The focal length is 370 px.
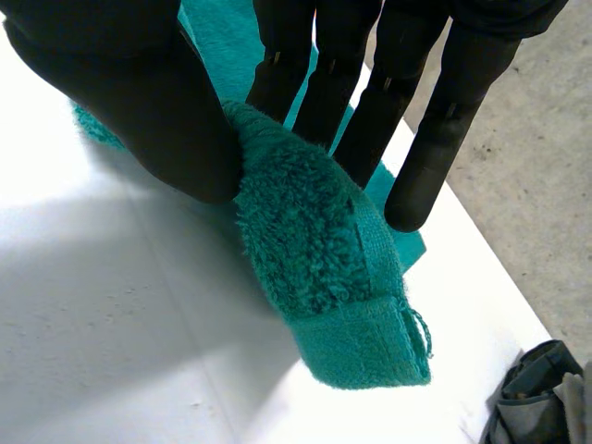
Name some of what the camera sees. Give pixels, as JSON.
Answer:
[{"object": "towel", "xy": [324, 267]}]

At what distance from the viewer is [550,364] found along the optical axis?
12.74 inches

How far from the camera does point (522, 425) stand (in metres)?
0.252

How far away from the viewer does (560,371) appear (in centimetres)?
32.1
